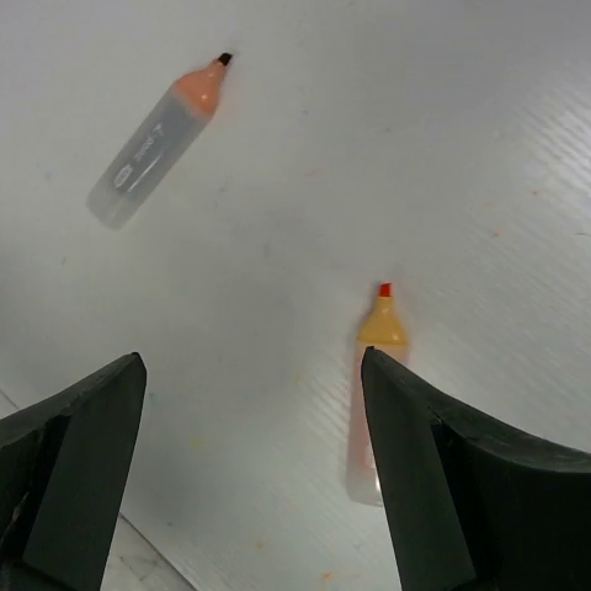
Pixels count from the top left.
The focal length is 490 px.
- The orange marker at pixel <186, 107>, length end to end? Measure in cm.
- The object referred to as the orange marker at pixel <186, 107> is roughly 10.5 centimetres long.
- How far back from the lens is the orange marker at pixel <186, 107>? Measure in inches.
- Seen from the camera, the orange marker at pixel <186, 107> lies at a depth of 9.1 inches.
